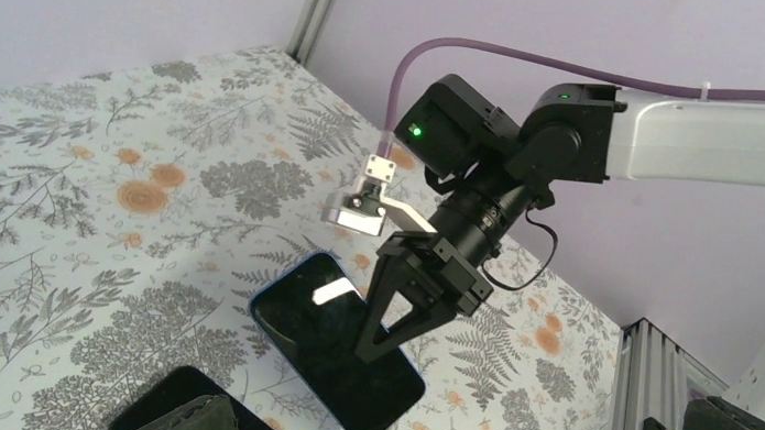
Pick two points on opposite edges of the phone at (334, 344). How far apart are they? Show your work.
Actual size ≈ 14.4 cm
Endpoints: (284, 275), (392, 424)
Size in the image = √((392 − 284)² + (424 − 275)²) = 184 px
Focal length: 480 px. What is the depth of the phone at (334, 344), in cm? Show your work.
Distance = focal length × actual size ÷ size in the image = 480 × 14.4 ÷ 184 = 37.6 cm
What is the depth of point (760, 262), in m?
0.695
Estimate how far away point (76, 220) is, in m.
0.393
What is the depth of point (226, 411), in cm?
9.2
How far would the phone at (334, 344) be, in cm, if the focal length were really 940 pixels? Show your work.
Distance = focal length × actual size ÷ size in the image = 940 × 14.4 ÷ 184 = 73.6 cm
